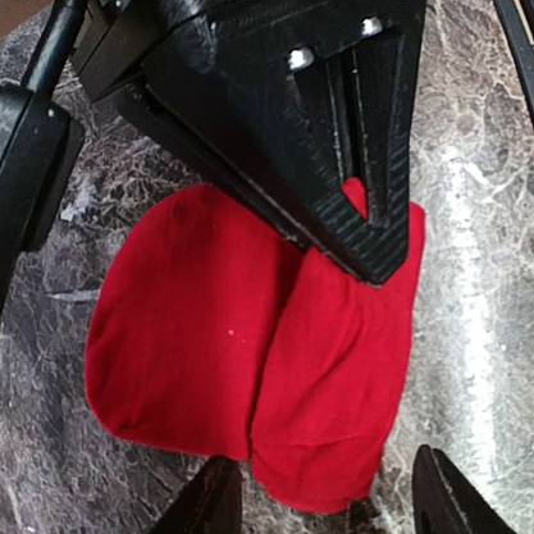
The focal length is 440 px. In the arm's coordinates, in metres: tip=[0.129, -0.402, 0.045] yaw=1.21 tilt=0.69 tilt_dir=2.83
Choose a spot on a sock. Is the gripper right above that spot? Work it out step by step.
Sock: pixel (334, 375)
Where the gripper would land: (327, 464)
Offset right in the picture ≈ 0.003 m
Offset up in the picture ≈ 0.021 m
Picture right, in the arm's axes = (cos(yaw), sin(yaw)) = (cos(1.21), sin(1.21)) = (0.353, 0.936)
Picture up, in the arm's axes = (-sin(yaw), cos(yaw)) = (-0.936, 0.353)
Move = offset right × picture right + offset up × picture up = 0.003 × (0.353, 0.936) + 0.021 × (-0.936, 0.353) = (-0.019, 0.010) m
Goal = tip + move = (0.129, -0.402) + (-0.019, 0.010) = (0.110, -0.392) m
Distance to move = √((-0.019)² + 0.010²) = 0.021 m
Lined up (within 0.02 m)? 0.021 ≥ 0.02, so no
